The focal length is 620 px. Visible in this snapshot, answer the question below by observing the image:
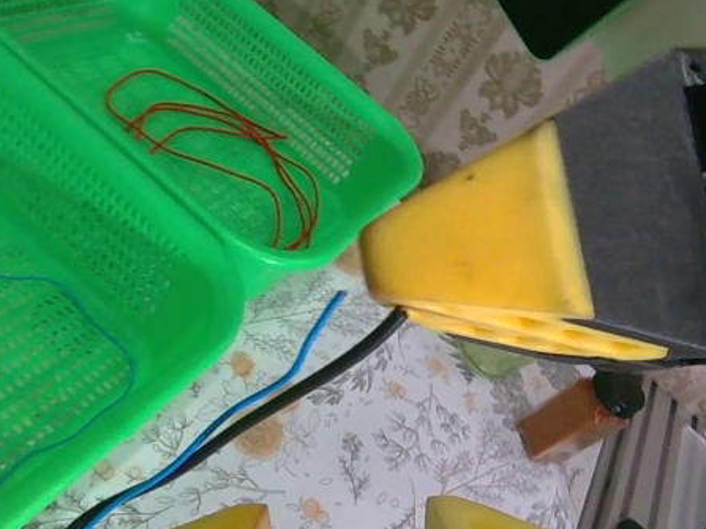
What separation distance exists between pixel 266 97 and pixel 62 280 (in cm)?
29.9

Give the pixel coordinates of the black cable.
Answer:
(302, 384)

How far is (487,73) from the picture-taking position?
651mm

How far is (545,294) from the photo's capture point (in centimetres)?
10.4

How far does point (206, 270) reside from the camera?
1.264 feet

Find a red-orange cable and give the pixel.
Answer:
(223, 127)

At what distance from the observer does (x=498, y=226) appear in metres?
0.107

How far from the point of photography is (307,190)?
2.032ft

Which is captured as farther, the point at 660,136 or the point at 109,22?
the point at 109,22

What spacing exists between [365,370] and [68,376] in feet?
0.766

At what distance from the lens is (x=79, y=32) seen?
0.599 metres

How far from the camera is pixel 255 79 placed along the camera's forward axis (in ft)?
2.078

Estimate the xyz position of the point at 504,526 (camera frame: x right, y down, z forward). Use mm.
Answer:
(20, 34, 79)

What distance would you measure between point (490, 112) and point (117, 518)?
1.726 feet

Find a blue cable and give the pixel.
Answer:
(240, 408)

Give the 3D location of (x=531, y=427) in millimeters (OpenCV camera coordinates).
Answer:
(160, 146, 546)

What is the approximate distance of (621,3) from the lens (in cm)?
15.1

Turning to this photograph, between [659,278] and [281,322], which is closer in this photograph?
[659,278]

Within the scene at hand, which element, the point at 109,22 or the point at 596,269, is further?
the point at 109,22

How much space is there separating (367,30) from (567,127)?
24.94 inches
